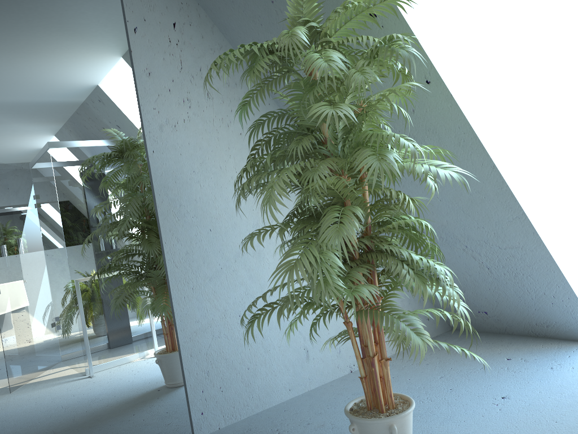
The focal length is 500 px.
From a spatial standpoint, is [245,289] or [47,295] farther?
[245,289]

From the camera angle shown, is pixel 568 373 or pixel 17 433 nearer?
pixel 17 433

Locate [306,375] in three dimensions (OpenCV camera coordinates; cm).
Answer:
(11, 98, 310)

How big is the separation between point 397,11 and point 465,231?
4.67ft

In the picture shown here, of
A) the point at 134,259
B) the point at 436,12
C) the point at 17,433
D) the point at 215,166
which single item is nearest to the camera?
the point at 17,433

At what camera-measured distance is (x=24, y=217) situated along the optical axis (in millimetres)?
2297

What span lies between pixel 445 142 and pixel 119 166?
1.70 meters

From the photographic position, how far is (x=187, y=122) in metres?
2.81

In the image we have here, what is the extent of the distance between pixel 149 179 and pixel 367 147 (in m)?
1.38

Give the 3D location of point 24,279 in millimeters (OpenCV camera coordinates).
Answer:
(-1200, 283, 2271)

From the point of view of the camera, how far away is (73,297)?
93.8 inches

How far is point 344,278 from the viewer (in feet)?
5.90

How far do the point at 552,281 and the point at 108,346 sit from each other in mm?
2492

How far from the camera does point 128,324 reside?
2520 mm

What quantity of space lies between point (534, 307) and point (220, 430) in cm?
208

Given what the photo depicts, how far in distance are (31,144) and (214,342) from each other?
1.37 meters

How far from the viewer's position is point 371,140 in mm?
1695

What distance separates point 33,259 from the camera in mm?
2300

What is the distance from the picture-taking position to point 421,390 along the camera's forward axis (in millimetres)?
2794

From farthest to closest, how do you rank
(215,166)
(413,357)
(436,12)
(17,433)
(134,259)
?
(413,357) > (215,166) > (134,259) > (436,12) > (17,433)

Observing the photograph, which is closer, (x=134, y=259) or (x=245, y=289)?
(x=134, y=259)

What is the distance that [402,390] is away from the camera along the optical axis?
2.85m

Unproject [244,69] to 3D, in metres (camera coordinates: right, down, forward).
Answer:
(-0.27, -0.91, 3.07)
